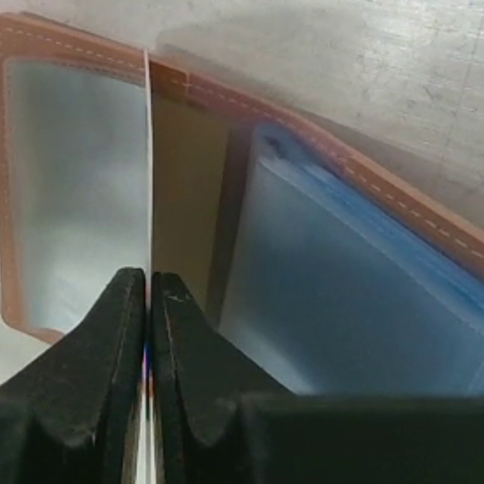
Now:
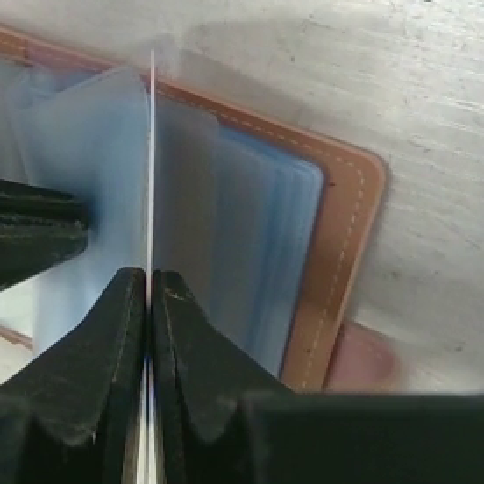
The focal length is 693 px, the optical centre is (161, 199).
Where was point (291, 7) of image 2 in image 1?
out of view
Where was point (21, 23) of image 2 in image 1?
[158, 47]
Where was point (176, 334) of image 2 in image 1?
on the gripper
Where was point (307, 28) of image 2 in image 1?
out of view
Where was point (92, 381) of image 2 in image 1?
on the gripper
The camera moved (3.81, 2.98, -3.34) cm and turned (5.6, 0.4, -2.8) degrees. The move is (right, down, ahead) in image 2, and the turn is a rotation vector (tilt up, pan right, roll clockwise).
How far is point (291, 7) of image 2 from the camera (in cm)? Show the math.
Same point in image 1: out of view, so can't triangulate
Depth by eye ≈ 14.1 cm
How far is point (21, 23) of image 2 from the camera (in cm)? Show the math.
Same point in image 1: (158, 47)
Lens distortion: small
Without the rotation = (158, 47) rotated by (-5.6, -0.4, 2.8) degrees = (159, 117)
Parallax in x = 159 - 21 = 138 px
Pixels from centre = 159 - 161 = -2 px
Depth = (focal length · move right - pixels from centre · move ahead) / parallax = (693 · 3.81 - (-2) · (-3.34)) / 138 = (2640.33 - 6.68) / 138 = 2633.65 / 138 = 19.1 cm
